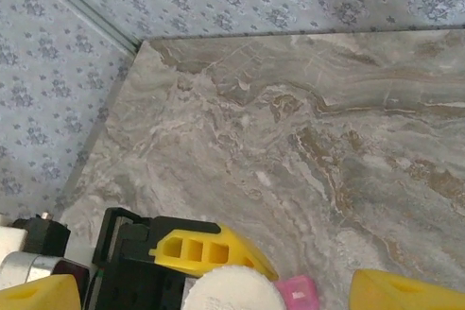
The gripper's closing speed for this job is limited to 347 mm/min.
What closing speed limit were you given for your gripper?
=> My gripper's closing speed is limited to 347 mm/min.
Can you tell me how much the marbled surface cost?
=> Can't tell from the photo
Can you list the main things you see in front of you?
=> Marbled surface, floral-patterned covering, yellow and black parts, white ridged disc, pink item
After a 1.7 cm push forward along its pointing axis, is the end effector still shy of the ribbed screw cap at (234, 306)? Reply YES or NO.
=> YES
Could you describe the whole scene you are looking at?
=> A grey and brown marbled surface fills most of the view, with a pale blue-grey floral pattern along the top and left. Along the bottom edge are yellow and black plastic parts, a round white ridged piece and a small pink item. Most of the marbled surface is clear.
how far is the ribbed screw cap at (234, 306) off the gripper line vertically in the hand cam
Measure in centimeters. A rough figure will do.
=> down by 4 cm
